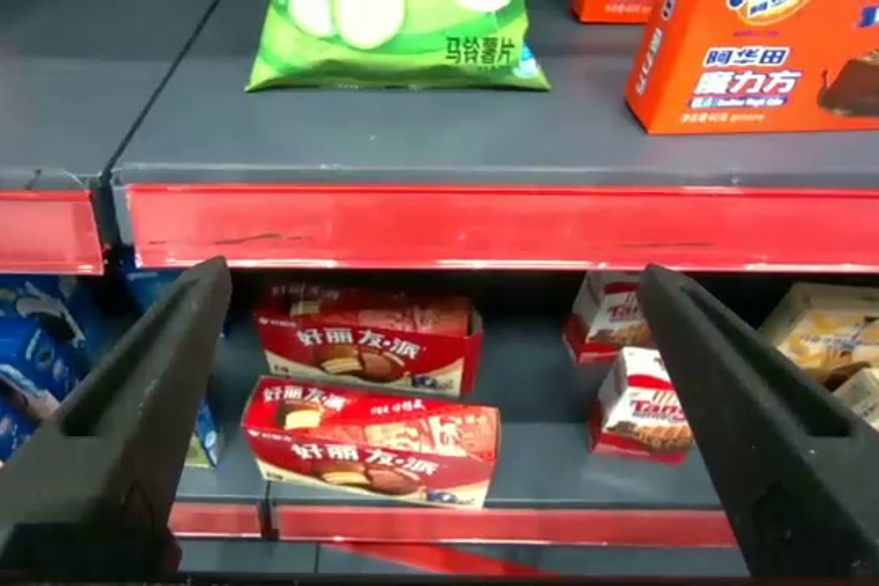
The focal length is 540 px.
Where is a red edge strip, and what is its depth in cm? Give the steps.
Location: (518, 225)
Edges: (524, 269), (525, 186)
Size in pixels = √((525 - 524)² + (269 - 186)²) = 83 px
Actual size ≈ 4.0 cm
Distance from the camera = focal length · actual size / size in pixels = 540 · 4.0 / 83 = 26.0 cm
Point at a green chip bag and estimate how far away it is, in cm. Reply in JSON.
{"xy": [388, 41], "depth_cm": 27.7}
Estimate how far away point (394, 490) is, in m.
0.573
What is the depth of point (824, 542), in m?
0.069
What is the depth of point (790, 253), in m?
0.253
